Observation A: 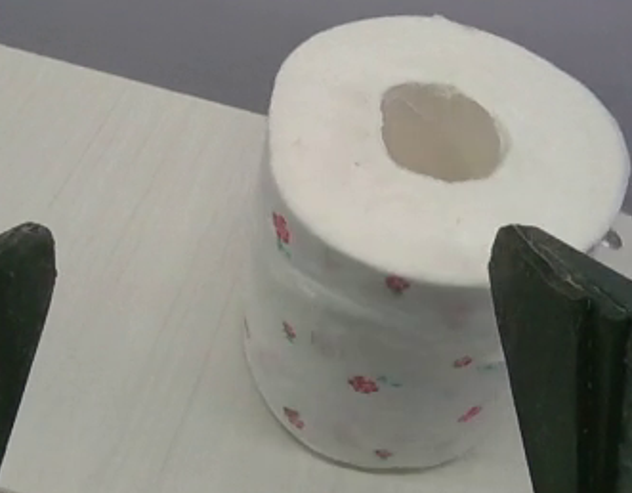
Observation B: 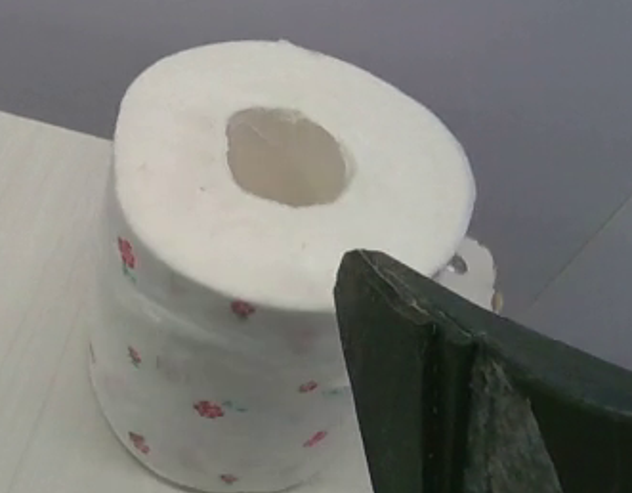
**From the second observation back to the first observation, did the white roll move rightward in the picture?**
Yes.

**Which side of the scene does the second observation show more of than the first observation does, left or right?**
Right.

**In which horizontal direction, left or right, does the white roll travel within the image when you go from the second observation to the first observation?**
Right.

